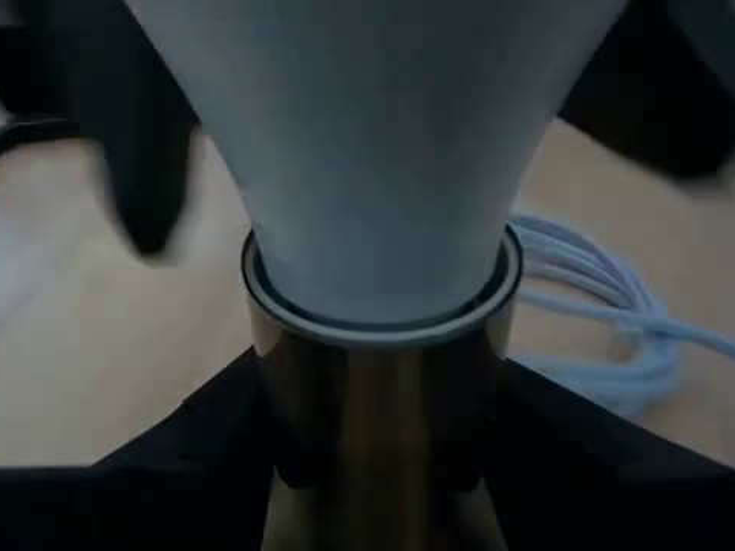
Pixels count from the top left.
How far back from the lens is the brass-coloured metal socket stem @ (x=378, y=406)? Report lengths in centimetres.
6.7cm
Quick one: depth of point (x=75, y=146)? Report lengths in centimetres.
47.9cm
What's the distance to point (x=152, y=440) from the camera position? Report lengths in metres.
0.062m
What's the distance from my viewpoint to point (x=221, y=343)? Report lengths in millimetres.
225mm
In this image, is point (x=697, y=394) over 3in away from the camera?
yes
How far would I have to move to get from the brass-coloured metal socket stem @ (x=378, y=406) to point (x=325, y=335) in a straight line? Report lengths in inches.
0.5in
